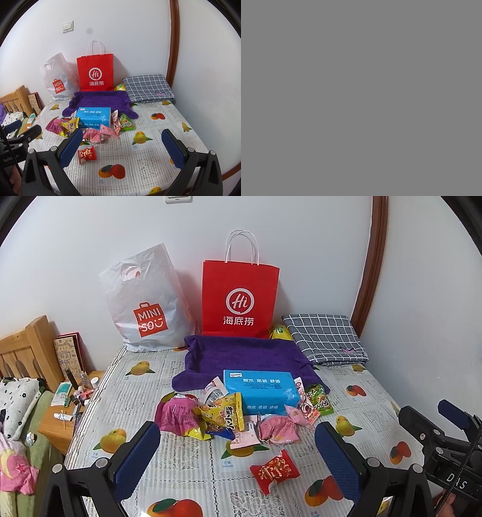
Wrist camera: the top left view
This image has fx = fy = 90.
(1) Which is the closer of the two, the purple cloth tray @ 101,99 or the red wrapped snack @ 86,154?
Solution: red wrapped snack
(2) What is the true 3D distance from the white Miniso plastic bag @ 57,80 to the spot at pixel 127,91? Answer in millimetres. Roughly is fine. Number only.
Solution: 463
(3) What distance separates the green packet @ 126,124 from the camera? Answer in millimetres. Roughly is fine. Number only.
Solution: 370
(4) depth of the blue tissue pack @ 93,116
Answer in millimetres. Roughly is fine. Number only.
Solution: 357
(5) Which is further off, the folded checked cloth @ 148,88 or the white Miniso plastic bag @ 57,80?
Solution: folded checked cloth
